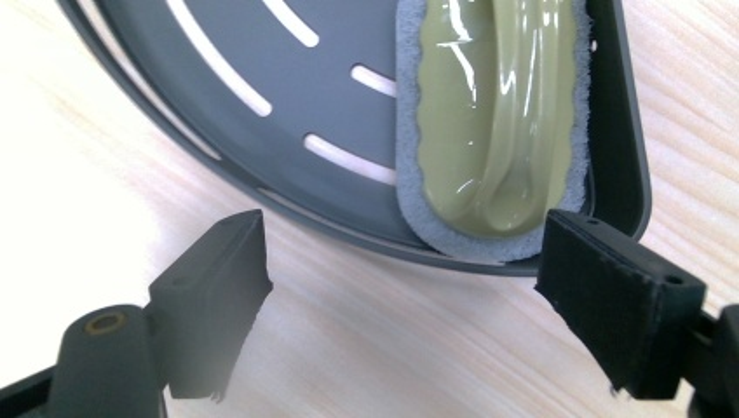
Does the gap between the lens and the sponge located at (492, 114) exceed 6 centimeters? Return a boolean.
true
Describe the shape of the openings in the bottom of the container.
They are long, narrow slots with rounded ends.
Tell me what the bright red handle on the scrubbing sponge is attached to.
The handle is green, not red; it's attached to a sponge pad.
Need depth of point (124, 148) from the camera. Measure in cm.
roughly 19.0 centimeters
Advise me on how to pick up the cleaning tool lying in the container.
Grip it by the raised handle running along its top and lift it straight up.
